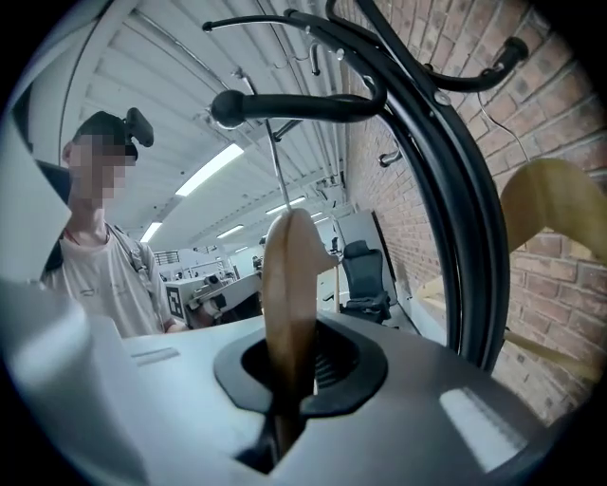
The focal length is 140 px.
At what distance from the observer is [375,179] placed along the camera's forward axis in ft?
4.258

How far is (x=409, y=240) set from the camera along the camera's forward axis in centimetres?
102.1

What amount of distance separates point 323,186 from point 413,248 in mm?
2944

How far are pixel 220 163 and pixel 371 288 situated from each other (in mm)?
2187

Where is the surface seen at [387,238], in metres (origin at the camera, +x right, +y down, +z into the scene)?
(1.017, 0.002, 1.665)

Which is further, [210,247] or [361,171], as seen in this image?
[210,247]

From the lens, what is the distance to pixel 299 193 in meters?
3.638

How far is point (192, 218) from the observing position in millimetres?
3147

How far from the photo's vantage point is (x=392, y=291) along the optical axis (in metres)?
1.871

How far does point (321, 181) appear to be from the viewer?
352.6 centimetres

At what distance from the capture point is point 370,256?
4.750ft

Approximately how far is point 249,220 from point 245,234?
45.3cm

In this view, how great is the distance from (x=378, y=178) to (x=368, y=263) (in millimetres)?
858

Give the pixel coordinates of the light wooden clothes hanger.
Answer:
[289,285]

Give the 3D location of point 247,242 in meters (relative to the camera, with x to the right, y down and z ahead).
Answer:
(-1.714, 0.114, 3.961)

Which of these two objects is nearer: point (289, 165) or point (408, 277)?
point (408, 277)

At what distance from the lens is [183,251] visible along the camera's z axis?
359.6 cm

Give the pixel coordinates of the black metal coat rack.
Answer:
(454,190)

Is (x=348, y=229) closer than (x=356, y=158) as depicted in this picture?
No
